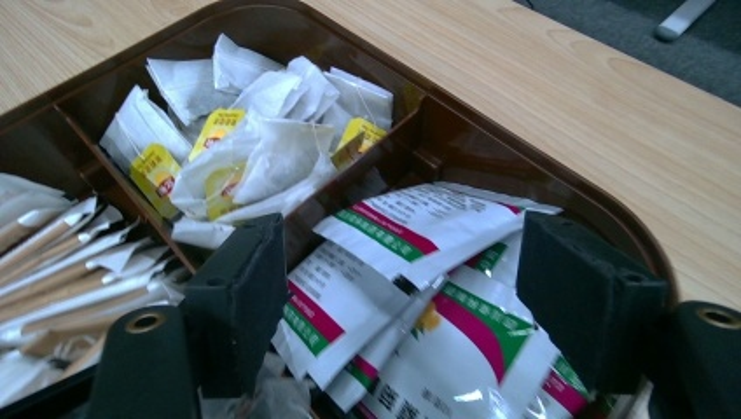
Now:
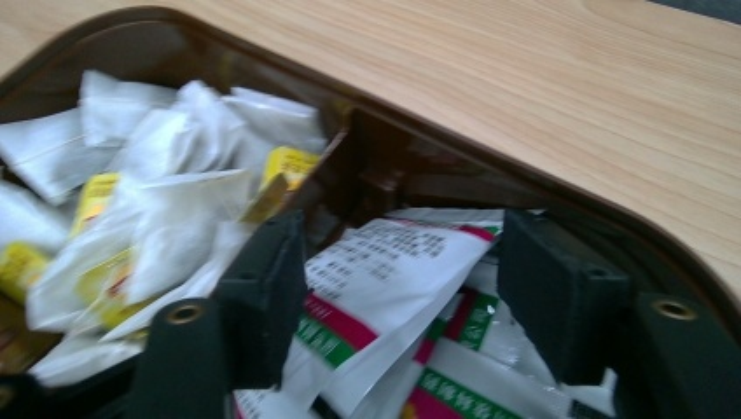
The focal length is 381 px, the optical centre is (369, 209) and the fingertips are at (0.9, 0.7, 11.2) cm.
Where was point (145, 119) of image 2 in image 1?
[260, 77]
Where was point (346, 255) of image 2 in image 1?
[410, 200]
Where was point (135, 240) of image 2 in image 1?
[251, 156]
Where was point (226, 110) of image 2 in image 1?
[327, 81]
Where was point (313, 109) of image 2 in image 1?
[391, 93]
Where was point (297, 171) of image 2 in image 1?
[368, 139]
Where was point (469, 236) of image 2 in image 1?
[504, 208]
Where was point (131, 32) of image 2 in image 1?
[263, 12]
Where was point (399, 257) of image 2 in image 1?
[452, 209]
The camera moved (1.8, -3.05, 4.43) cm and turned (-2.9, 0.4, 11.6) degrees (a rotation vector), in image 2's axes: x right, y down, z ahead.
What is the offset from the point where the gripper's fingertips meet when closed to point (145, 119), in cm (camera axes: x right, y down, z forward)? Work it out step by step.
In image 1: (260, 77)
Lens distortion: small
With the camera's turn undone = (260, 77) rotated by (2.9, -0.4, -11.6) degrees = (228, 80)
Parallax in x = 228 − 145 = 83 px
Pixels from centre = 228 − 369 = -141 px
Depth = (focal length × move right − pixels from centre × move ahead) / parallax = (381 × 1.8 − (-141) × 4.43) / 83 = (685.8 − (-624.63)) / 83 = 1310.43 / 83 = 15.8 cm
Right of the camera = (x − centre x) × depth / focal length = (145 − 369) × 15.8 / 381 = -9.3 cm
Down from the camera = (y − centre y) × depth / focal length = (119 − 209) × 15.8 / 381 = -3.7 cm
Offset = (right, down, depth) − fingertips = (-9.3, -3.7, 15.8) − (0.9, 0.7, 11.2) = (-10.2, -4.4, 4.6) cm
Would the fingertips close on that exact spot? no
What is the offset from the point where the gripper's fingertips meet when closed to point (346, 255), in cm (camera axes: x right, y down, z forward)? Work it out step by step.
In image 1: (410, 200)
Lens distortion: small
With the camera's turn undone = (410, 200) rotated by (2.9, -0.4, -11.6) degrees = (403, 173)
Parallax in y = 173 − 255 = -82 px
Pixels from centre = 173 − 209 = -36 px
Depth = (focal length × move down − pixels from centre × move ahead) / parallax = (381 × (-3.05) − (-36) × 4.43) / (-82) = (-1162.05 − (-159.48)) / (-82) = -1002.57 / (-82) = 12.2 cm
Right of the camera = (x − centre x) × depth / focal length = (346 − 369) × 12.2 / 381 = -0.7 cm
Down from the camera = (y − centre y) × depth / focal length = (255 − 209) × 12.2 / 381 = 1.5 cm
Offset = (right, down, depth) − fingertips = (-0.7, 1.5, 12.2) − (0.9, 0.7, 11.2) = (-1.6, 0.8, 1.0) cm
Would the fingertips close on that exact spot? maybe
